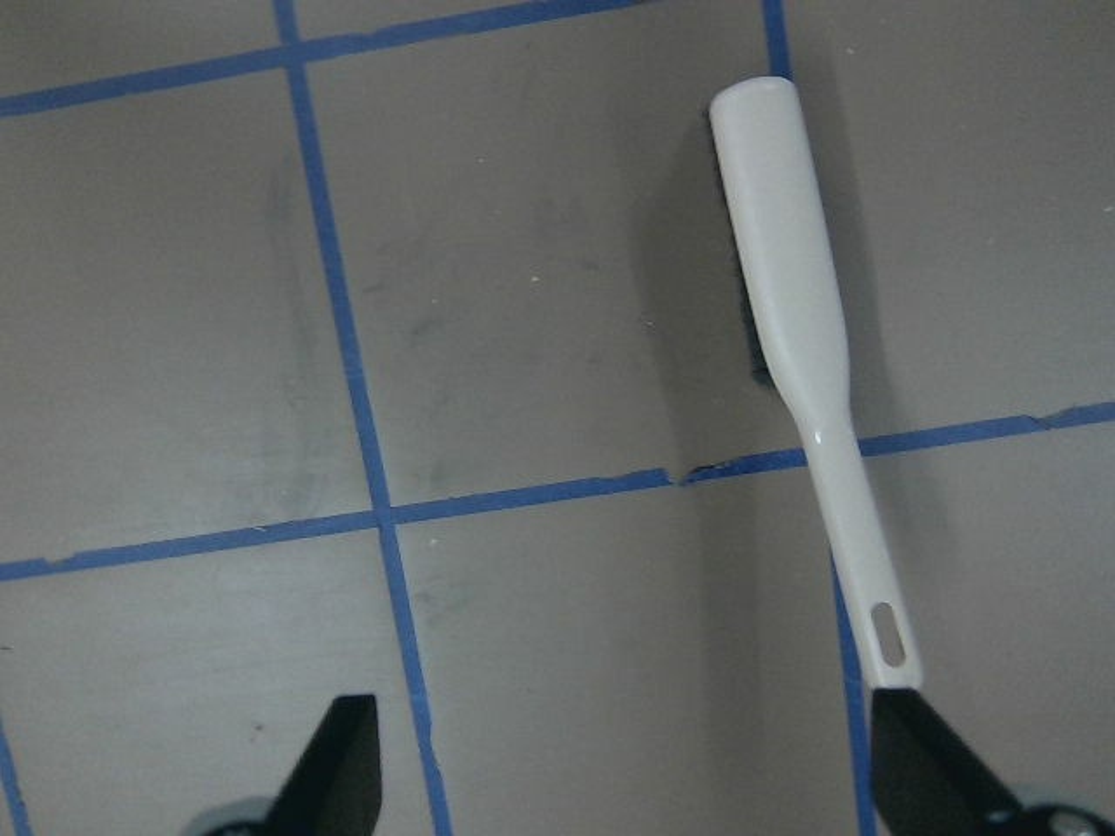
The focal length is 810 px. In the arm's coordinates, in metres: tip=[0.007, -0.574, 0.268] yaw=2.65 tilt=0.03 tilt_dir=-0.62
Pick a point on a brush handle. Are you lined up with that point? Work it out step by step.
Brush handle: at (763, 155)
Where the gripper would land: (602, 482)
Error right in the picture: about 0.072 m
Error up in the picture: about 0.154 m
Picture right, in the arm's axes = (cos(yaw), sin(yaw)) = (cos(2.65), sin(2.65)) = (-0.882, 0.472)
Picture up, in the arm's axes = (-sin(yaw), cos(yaw)) = (-0.472, -0.882)
Move = error right * picture right + error up * picture up = 0.072 * (-0.882, 0.472) + 0.154 * (-0.472, -0.882) = (-0.136, -0.102) m
Target = tip + move = (0.007, -0.574) + (-0.136, -0.102) = (-0.129, -0.676) m
Distance to move = sqrt((-0.136)^2 + (-0.102)^2) = 0.170 m
Lined up (within 0.02 m)? 0.170 >= 0.02, so no
